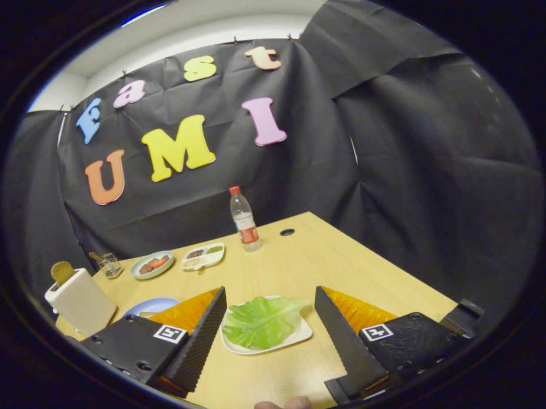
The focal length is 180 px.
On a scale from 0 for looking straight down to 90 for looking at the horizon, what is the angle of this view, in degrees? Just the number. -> 78
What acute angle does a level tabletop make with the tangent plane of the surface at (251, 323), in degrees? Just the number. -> 2
